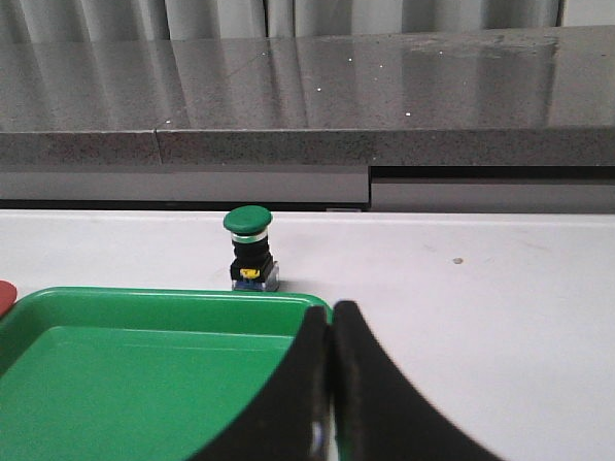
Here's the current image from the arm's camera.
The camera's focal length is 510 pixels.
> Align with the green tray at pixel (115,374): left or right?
Left!
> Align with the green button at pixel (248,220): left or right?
Left!
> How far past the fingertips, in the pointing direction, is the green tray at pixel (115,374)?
7.6 in along the approach axis.
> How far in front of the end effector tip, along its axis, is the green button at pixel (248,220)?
Looks like 10.5 in.
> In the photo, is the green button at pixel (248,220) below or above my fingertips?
In the photo, the green button at pixel (248,220) is above the fingertips.
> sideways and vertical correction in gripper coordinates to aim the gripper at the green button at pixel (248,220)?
Go 2.6 in left and 3.1 in down.
